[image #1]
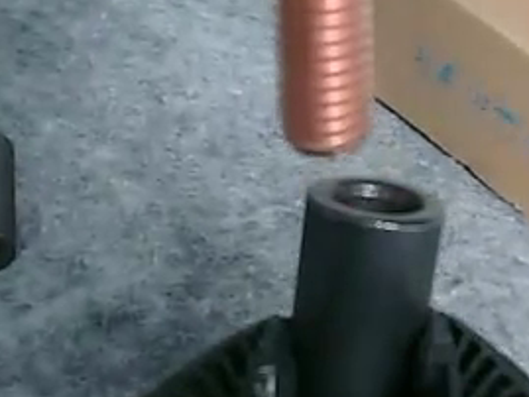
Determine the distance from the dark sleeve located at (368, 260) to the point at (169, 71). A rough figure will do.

19cm

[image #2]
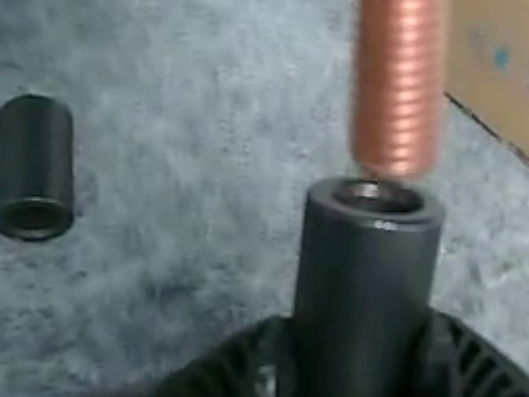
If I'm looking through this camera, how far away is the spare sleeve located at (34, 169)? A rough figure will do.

22cm

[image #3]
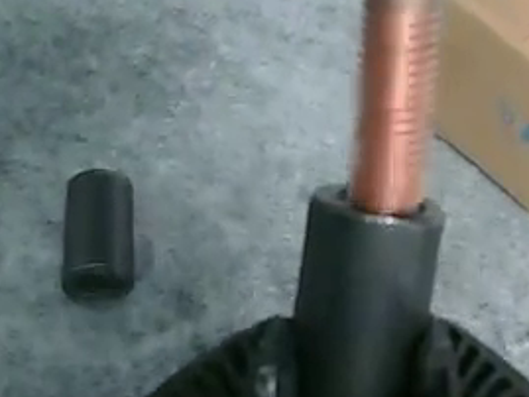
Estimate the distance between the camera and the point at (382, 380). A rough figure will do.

12cm

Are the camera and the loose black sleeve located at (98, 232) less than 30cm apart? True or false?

true

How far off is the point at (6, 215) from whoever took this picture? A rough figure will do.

26cm

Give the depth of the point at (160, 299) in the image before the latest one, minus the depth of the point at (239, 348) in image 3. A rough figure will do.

10cm

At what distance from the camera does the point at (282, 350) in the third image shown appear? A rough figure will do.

12cm

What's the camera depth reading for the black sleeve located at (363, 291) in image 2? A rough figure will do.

12cm

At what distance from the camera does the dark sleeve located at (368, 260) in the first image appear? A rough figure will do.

10cm

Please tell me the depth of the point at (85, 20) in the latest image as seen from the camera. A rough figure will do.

32cm

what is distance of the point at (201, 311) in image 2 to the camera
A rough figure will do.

22cm

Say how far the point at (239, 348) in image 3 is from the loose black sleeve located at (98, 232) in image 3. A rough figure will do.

13cm

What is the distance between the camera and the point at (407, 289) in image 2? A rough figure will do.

12cm

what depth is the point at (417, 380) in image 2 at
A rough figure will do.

12cm

